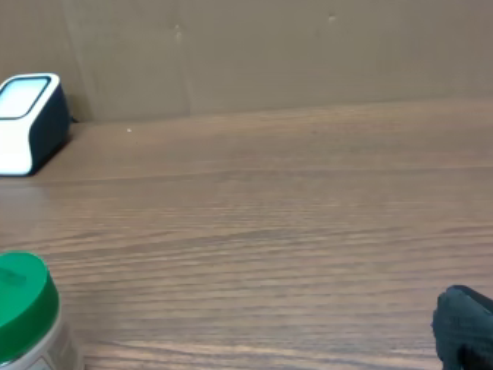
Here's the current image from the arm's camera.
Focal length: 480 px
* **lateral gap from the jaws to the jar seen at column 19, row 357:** 9.9 centimetres left
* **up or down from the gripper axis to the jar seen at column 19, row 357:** down
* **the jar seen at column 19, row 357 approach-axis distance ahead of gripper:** 10.2 centimetres
